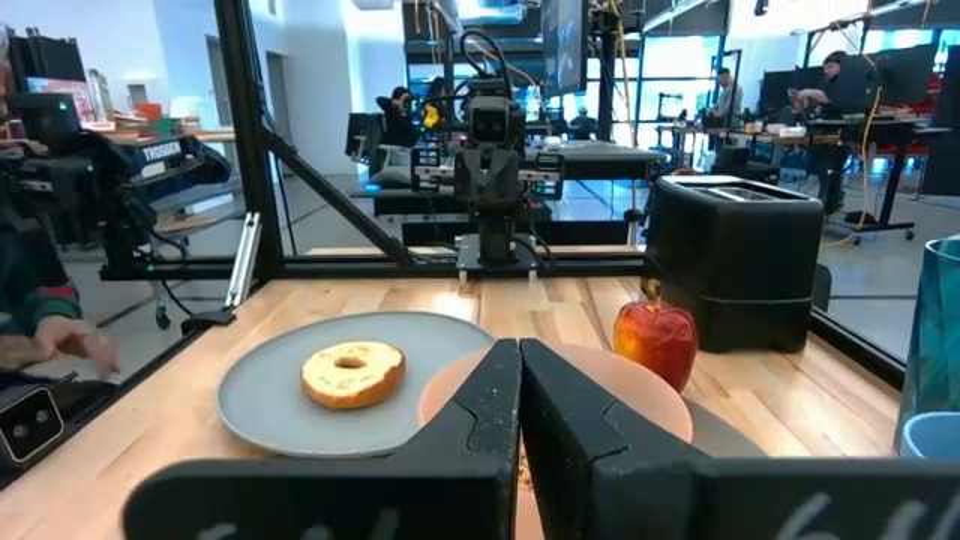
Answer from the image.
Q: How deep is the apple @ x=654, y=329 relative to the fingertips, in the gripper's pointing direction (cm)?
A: About 26.9 cm.
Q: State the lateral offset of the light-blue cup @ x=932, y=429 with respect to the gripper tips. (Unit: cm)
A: Right 22.3 cm.
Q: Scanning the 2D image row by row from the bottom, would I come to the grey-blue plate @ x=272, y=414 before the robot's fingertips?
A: Yes.
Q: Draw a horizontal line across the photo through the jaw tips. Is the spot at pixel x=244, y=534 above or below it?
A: Below.
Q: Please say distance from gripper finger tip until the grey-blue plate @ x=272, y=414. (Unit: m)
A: About 0.367 m.
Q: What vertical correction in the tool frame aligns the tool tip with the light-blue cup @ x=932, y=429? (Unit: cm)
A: Down 10.7 cm.
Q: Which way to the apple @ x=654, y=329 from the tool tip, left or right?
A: Right.
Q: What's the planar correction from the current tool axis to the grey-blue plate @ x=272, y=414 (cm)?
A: Left 18.4 cm, then down 20.1 cm.
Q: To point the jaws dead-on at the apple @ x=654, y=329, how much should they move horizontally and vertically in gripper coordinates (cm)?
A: Right 13.7 cm, then down 13.1 cm.
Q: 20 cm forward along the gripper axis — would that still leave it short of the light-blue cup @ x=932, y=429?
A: No.
